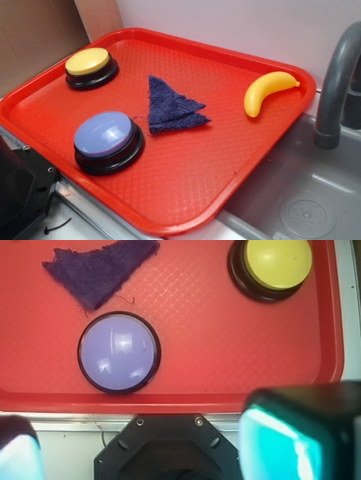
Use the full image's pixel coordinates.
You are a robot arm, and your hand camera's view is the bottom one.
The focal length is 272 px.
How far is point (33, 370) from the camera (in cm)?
28.5
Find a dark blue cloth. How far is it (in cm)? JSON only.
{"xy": [100, 269], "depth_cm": 27.9}
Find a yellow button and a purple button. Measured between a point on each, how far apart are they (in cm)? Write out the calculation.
Yellow button: pixel (274, 259), depth: about 26.5 cm
Purple button: pixel (120, 351), depth: about 25.4 cm
Difference across the image: about 17.7 cm
Depth difference = 26.5 - 25.4 = 1.1 cm
Distance = sqrt(difference across the image^2 + depth difference^2) = sqrt(17.7^2 + 1.1^2) = 17.7 cm
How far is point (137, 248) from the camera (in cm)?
27.9
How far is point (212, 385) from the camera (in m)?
0.287
